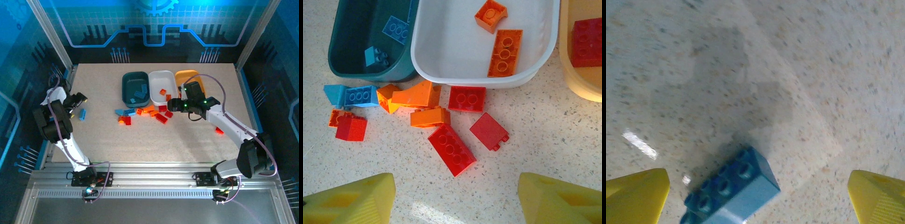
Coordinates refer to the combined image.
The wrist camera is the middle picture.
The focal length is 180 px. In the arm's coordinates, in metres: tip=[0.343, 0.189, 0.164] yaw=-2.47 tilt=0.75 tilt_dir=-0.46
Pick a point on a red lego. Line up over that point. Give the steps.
Red lego: at (451, 149)
Spot straight below the gripper: (499, 163)
Gap right in the image ≈ -0.055 m
Gap up in the image ≈ 0.018 m
Image right, in the arm's axes = (cos(yaw), sin(yaw)) = (cos(-2.47), sin(-2.47)) = (-0.783, -0.622)
Image up, in the arm's axes = (-sin(yaw), cos(yaw)) = (0.622, -0.783)
Move = gap right × image right + gap up × image up = -0.055 × (-0.783, -0.622) + 0.018 × (0.622, -0.783) = (0.054, 0.020) m
New position = tip + move = (0.343, 0.189) + (0.054, 0.020) = (0.397, 0.209) m
Distance to move = √(0.054² + 0.020²) = 0.058 m
Lined up before the move (within 0.02 m)? 0.058 ≥ 0.02, so no
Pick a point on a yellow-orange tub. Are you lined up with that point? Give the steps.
Yellow-orange tub: at (583, 89)
Spot straight below the gripper: (499, 163)
Gap right in the image ≈ 0.085 m
Gap up in the image ≈ 0.067 m
Image right, in the arm's axes = (cos(yaw), sin(yaw)) = (cos(-2.47), sin(-2.47)) = (-0.783, -0.622)
Image up, in the arm's axes = (-sin(yaw), cos(yaw)) = (0.622, -0.783)
Move = gap right × image right + gap up × image up = 0.085 × (-0.783, -0.622) + 0.067 × (0.622, -0.783) = (-0.025, -0.105) m
New position = tip + move = (0.343, 0.189) + (-0.025, -0.105) = (0.318, 0.084) m
Distance to move = √((-0.025)² + (-0.105)²) = 0.108 m
Lined up (within 0.02 m)? 0.108 ≥ 0.02, so no
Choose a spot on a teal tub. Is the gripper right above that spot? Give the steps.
Teal tub: at (359, 37)
Spot straight below the gripper: (499, 163)
Gap right in the image ≈ -0.234 m
Gap up in the image ≈ 0.221 m
Image right, in the arm's axes = (cos(yaw), sin(yaw)) = (cos(-2.47), sin(-2.47)) = (-0.783, -0.622)
Image up, in the arm's axes = (-sin(yaw), cos(yaw)) = (0.622, -0.783)
Move = gap right × image right + gap up × image up = -0.234 × (-0.783, -0.622) + 0.221 × (0.622, -0.783) = (0.321, -0.027) m
New position = tip + move = (0.343, 0.189) + (0.321, -0.027) = (0.664, 0.162) m
Distance to move = √(0.321² + (-0.027)²) = 0.322 m
Lined up (within 0.02 m)? 0.322 ≥ 0.02, so no
